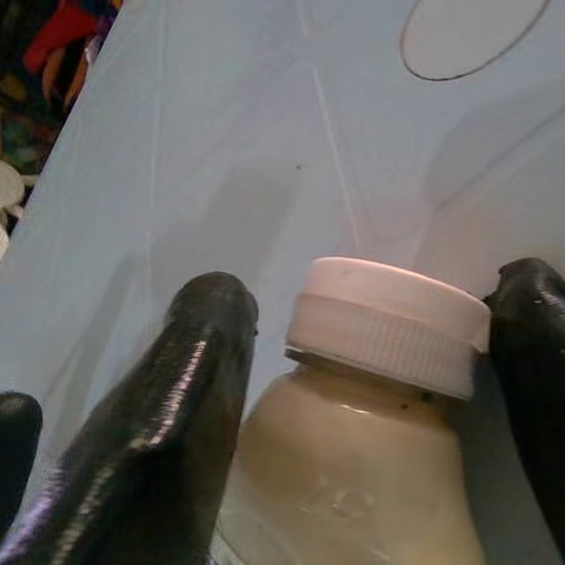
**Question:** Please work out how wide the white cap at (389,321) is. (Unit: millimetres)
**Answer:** 19 millimetres, roughly.

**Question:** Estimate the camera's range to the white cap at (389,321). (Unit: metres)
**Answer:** Its depth is about 0.083 metres.

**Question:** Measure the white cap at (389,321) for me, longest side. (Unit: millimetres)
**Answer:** About 38 millimetres, I think.

